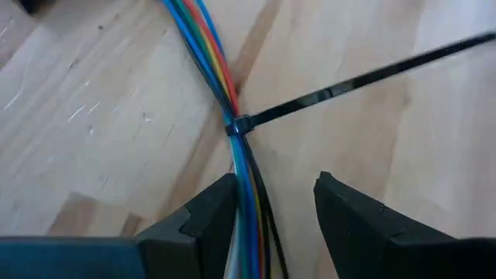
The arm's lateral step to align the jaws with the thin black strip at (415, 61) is 8.2 centimeters to the right.
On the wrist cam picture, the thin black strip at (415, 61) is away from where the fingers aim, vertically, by 5.0 centimeters up.
